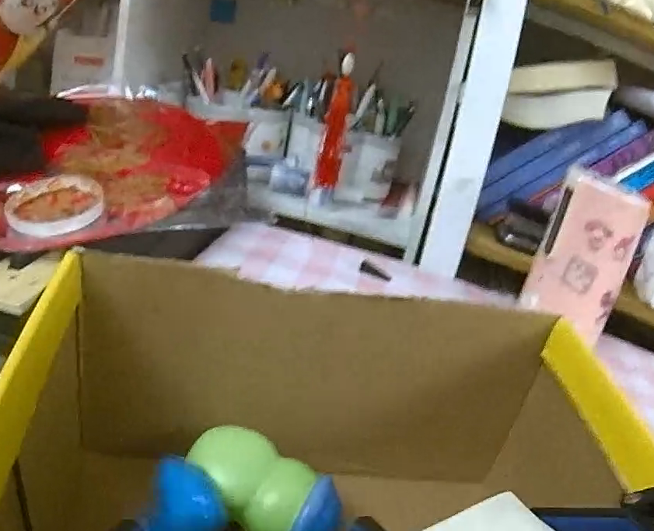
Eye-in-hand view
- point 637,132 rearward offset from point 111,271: 35.9 centimetres
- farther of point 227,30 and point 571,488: point 227,30
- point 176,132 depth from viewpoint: 60.7 centimetres
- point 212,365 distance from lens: 26.0 centimetres
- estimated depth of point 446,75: 78.2 centimetres
